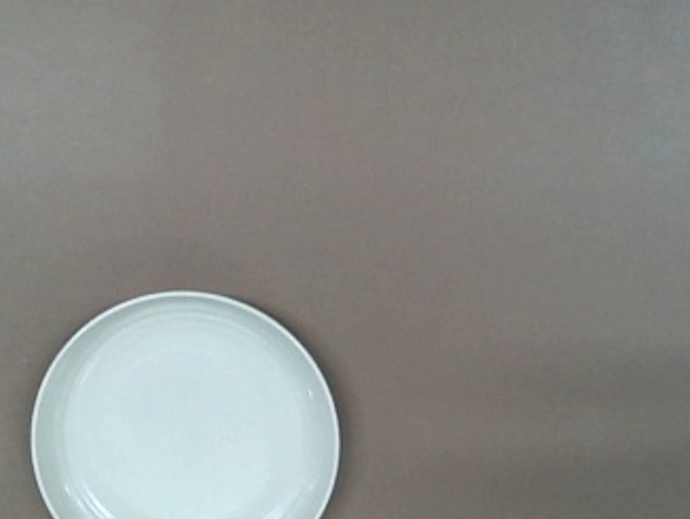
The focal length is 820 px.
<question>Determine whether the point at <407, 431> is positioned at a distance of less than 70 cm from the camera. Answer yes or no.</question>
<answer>yes</answer>
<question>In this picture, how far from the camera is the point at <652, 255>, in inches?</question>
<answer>around 21.5 in</answer>
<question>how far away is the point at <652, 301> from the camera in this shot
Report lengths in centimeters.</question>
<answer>around 54.8 cm</answer>
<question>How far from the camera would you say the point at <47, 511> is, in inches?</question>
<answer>around 21.1 in</answer>
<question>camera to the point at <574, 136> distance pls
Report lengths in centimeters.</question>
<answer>around 53.7 cm</answer>
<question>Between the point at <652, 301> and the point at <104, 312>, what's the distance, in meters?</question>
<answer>around 0.351 m</answer>
